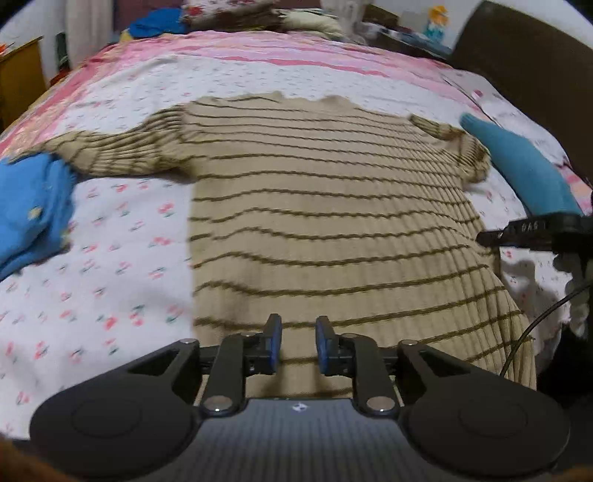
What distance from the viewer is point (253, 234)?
0.771ft

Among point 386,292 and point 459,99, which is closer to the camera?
point 386,292

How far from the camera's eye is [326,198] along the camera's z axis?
0.278m

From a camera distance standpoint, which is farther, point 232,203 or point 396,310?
point 232,203

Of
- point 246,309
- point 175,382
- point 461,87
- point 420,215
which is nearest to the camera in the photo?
point 175,382

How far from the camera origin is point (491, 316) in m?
0.222

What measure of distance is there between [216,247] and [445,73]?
1306 millimetres

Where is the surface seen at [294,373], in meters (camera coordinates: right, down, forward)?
(-0.003, 0.080, 0.181)

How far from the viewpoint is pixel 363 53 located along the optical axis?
2.741 feet

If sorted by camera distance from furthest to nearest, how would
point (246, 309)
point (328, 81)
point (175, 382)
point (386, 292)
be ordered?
point (328, 81) > point (386, 292) > point (246, 309) > point (175, 382)

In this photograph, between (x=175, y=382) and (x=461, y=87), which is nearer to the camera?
(x=175, y=382)

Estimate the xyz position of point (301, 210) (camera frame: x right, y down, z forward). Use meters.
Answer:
(0.002, -0.046, 0.265)

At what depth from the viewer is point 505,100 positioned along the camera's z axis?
803 mm

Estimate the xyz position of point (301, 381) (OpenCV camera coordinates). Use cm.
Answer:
(0.1, 8.5, 17.9)

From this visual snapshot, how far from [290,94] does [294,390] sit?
1.620 feet

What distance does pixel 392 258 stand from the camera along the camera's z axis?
249 millimetres

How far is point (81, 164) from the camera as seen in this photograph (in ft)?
0.776

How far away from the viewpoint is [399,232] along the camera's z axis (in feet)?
0.883

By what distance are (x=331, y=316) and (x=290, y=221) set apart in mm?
95

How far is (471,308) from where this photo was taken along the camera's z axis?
0.749 ft

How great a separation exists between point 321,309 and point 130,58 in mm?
986

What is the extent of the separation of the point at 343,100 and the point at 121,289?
17.56 inches

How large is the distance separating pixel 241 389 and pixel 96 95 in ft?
2.210
